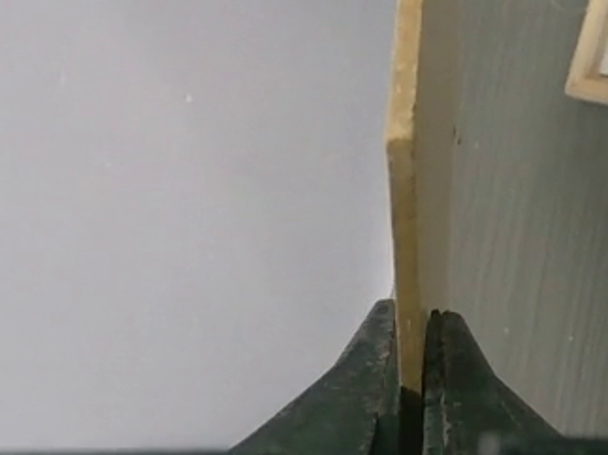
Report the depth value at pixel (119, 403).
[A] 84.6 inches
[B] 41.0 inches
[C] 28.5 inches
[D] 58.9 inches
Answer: [C] 28.5 inches
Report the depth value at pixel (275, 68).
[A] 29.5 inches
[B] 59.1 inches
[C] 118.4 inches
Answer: [A] 29.5 inches
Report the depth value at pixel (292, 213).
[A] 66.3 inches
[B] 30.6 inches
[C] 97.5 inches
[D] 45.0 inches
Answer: [B] 30.6 inches
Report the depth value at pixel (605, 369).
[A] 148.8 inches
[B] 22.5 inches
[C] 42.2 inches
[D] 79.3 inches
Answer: [B] 22.5 inches
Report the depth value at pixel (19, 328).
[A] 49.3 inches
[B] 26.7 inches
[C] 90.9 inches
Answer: [B] 26.7 inches
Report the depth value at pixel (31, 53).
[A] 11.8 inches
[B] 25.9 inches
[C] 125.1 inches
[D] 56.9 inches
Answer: [B] 25.9 inches
